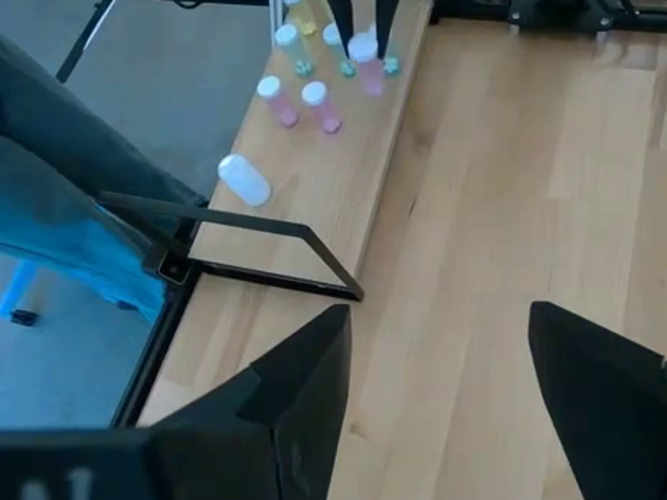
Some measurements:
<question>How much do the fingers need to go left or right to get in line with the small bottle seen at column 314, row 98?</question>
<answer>10.4 centimeters to the left</answer>
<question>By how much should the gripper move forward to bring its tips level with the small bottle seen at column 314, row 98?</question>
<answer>42.1 centimeters</answer>
